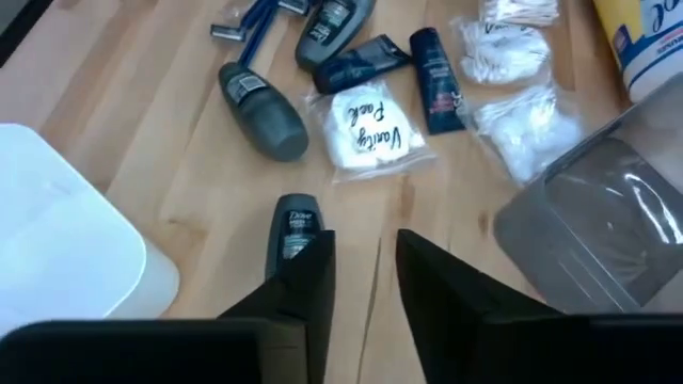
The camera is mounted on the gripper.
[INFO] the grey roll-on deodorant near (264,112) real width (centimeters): 4.3
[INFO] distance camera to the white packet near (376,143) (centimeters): 28.6
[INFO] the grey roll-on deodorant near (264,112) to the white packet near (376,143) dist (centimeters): 9.3
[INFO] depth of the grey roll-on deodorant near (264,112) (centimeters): 27.0
